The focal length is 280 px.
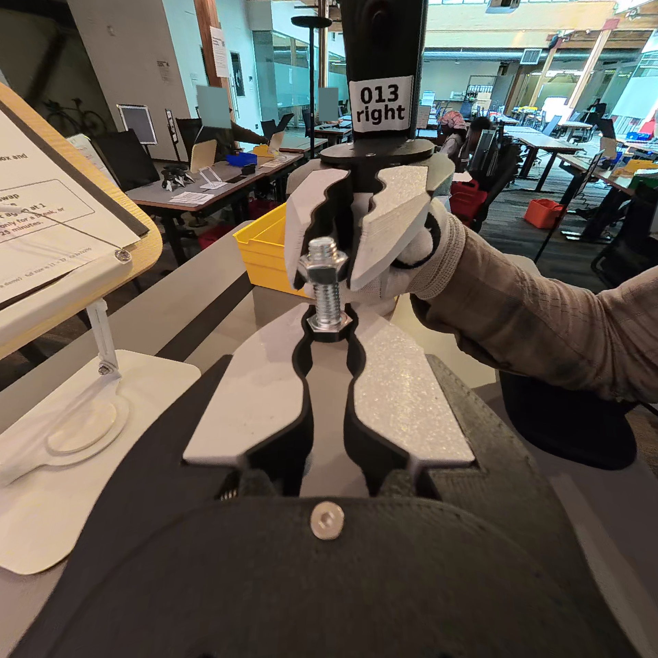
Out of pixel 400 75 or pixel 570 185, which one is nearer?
pixel 400 75

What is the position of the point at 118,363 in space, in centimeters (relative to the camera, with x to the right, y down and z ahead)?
(-29.4, 4.8, 38.5)

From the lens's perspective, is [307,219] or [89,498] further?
[89,498]

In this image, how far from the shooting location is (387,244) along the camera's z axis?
104 millimetres

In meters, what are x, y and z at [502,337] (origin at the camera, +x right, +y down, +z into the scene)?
(0.181, 0.009, 0.288)

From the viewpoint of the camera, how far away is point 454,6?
16.349 ft

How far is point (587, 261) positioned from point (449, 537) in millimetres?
4213

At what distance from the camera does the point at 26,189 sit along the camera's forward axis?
241 mm

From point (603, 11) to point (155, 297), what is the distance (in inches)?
330.21

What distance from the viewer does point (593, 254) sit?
3.191 meters

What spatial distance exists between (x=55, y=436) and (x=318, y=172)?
37.8cm

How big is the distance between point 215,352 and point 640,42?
343.11 inches

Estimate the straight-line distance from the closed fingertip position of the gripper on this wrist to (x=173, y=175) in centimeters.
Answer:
287.0

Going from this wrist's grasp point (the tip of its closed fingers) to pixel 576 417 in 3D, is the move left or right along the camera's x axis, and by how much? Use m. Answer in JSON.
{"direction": "right", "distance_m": 0.287}

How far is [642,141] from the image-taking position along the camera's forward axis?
4136mm

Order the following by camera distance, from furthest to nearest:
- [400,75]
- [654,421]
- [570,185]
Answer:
[570,185]
[654,421]
[400,75]

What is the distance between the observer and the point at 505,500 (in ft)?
0.182

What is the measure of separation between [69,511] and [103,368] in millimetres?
158

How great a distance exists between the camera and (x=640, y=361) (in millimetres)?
288

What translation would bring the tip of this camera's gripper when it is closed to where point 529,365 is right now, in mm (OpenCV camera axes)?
(221, 50, 161)

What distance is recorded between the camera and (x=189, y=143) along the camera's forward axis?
10.469 feet

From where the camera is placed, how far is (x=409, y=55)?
156 millimetres

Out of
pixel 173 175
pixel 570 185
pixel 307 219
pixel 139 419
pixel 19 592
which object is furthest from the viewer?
pixel 570 185

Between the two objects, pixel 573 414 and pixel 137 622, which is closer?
pixel 137 622

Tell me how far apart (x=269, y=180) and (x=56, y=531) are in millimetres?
3608

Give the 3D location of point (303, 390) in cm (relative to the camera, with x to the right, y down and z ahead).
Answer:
(-0.7, 1.8, 8.0)

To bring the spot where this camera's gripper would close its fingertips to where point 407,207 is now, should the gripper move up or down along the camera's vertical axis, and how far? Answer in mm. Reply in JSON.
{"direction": "up", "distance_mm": 40}
